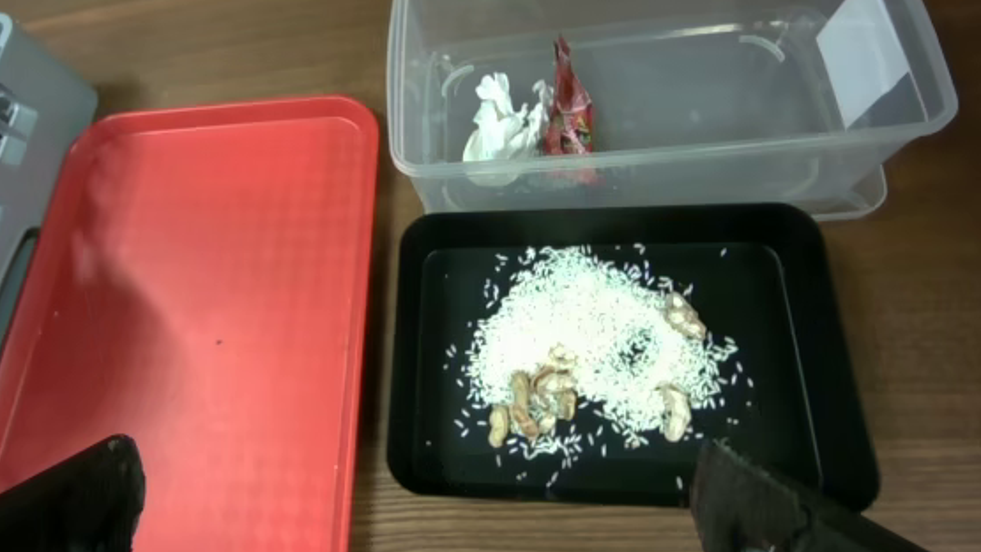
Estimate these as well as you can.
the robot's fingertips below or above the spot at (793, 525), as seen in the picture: above
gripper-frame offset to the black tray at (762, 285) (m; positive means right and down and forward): (+0.232, +0.107, +0.272)
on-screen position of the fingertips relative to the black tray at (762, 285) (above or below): below
